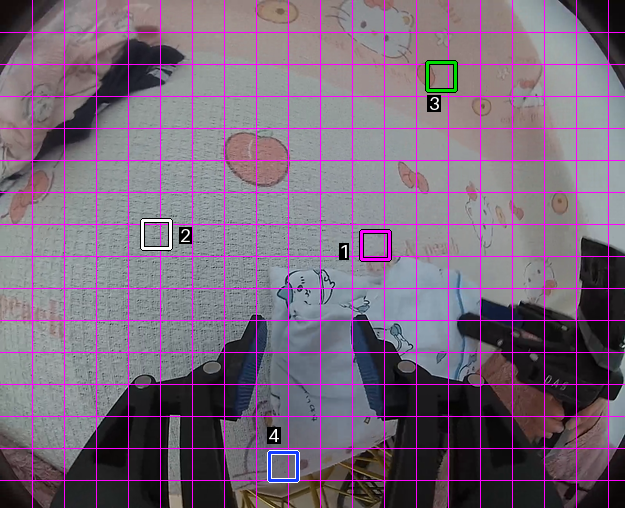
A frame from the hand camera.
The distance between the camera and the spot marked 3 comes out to 36 cm.
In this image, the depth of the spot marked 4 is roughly 14 cm.
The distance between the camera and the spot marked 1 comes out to 23 cm.
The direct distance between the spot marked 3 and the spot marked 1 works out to 50 cm.
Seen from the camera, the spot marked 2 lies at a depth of 14 cm.
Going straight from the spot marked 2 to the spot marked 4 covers 20 cm.
